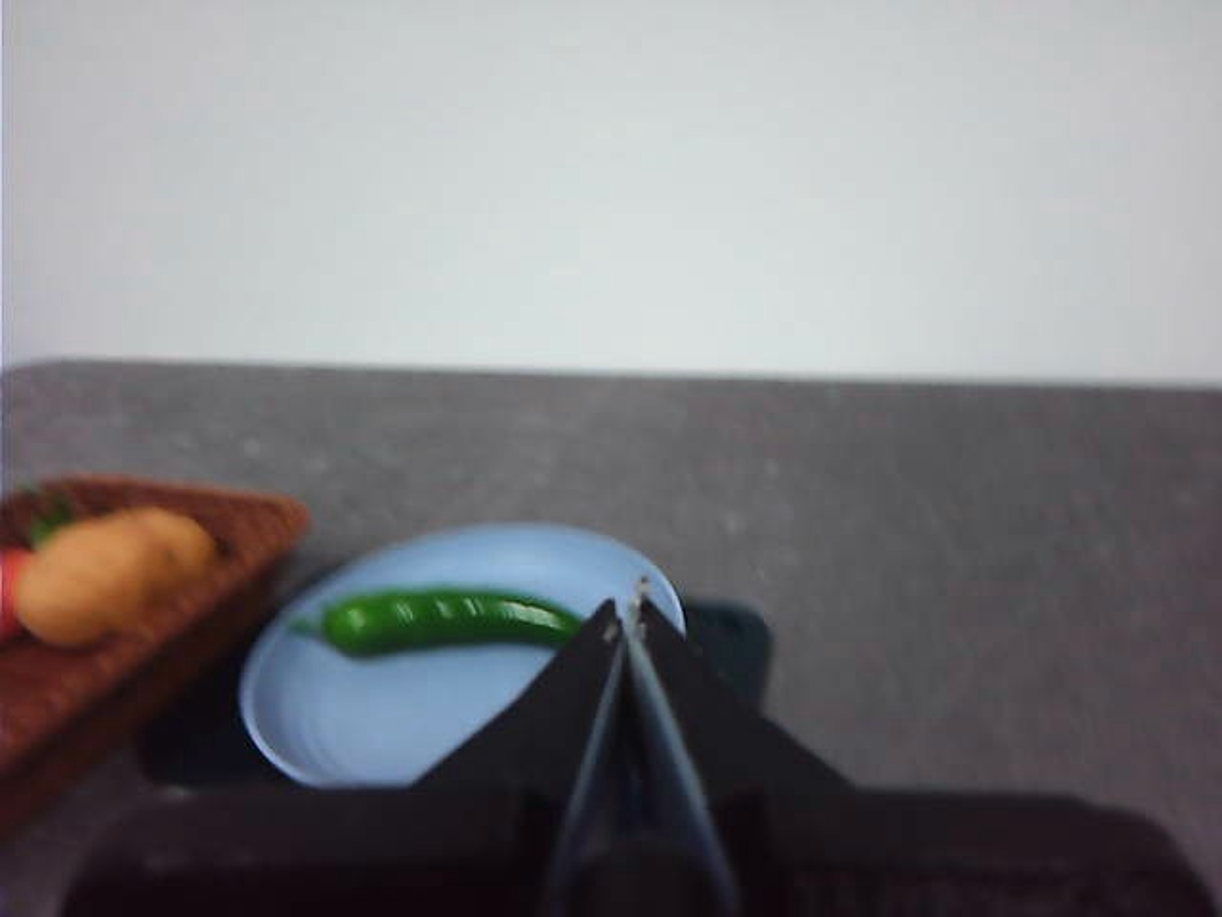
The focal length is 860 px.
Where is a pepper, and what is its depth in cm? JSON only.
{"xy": [449, 619], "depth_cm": 41.9}
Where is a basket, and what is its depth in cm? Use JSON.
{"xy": [134, 652], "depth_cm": 35.8}
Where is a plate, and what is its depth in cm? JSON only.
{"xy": [384, 717], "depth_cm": 39.1}
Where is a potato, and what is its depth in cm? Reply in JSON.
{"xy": [105, 570], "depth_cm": 41.8}
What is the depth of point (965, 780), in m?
0.345
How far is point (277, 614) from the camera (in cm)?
47.8
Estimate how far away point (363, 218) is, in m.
0.788
